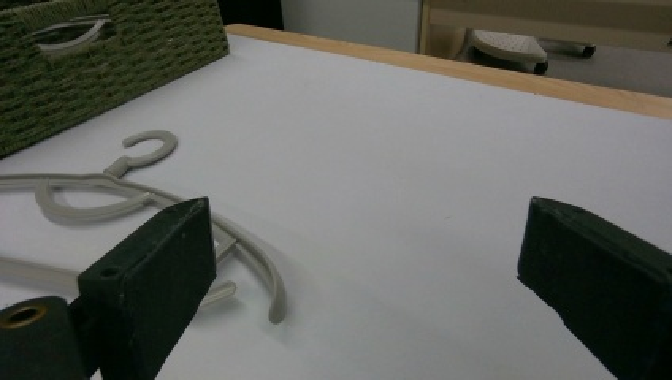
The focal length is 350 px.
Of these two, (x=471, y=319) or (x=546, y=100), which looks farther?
(x=546, y=100)

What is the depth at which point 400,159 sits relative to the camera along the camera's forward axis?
1.024 ft

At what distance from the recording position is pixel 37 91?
1.186 ft

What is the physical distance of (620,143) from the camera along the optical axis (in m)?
0.303

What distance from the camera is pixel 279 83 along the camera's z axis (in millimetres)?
445

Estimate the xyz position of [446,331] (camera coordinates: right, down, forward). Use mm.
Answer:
(63, 80, 194)

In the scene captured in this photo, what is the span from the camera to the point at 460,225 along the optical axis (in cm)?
25.0

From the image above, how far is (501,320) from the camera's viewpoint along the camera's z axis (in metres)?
0.196

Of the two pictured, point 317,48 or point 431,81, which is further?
point 317,48

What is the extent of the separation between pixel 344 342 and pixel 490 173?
0.611ft

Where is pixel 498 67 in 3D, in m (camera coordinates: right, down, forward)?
(0.829, -0.623, 1.743)

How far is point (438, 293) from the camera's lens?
21.2 centimetres

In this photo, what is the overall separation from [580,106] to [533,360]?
0.286 meters

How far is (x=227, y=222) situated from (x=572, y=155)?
0.296 meters

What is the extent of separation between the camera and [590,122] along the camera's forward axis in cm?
32.9

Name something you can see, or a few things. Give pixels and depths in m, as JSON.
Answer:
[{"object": "basket", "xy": [118, 59], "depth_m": 0.412}]

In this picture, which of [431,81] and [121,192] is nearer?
[121,192]

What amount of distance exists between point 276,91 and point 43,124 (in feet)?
0.846
